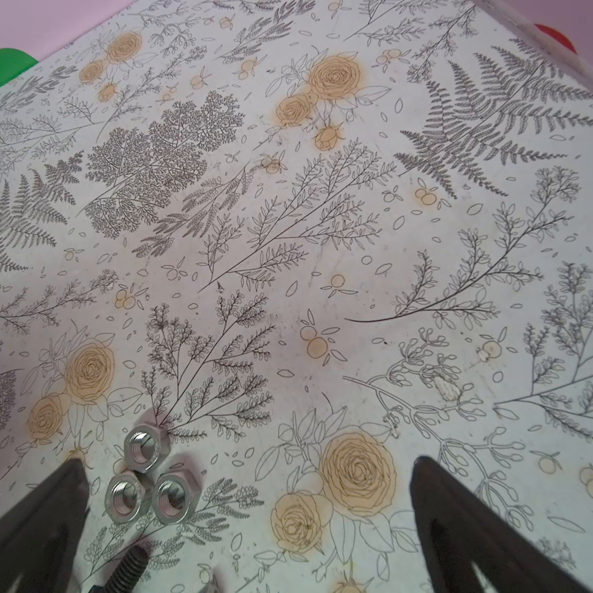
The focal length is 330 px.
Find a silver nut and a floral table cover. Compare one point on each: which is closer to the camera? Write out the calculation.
Silver nut: at (177, 490), depth ≈ 19.5 cm
Floral table cover: at (302, 231), depth ≈ 23.3 cm
Depths: 19.5 < 23.3
Closer to the camera: silver nut
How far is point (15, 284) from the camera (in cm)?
27.7
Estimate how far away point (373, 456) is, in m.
0.181
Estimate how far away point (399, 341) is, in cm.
19.7
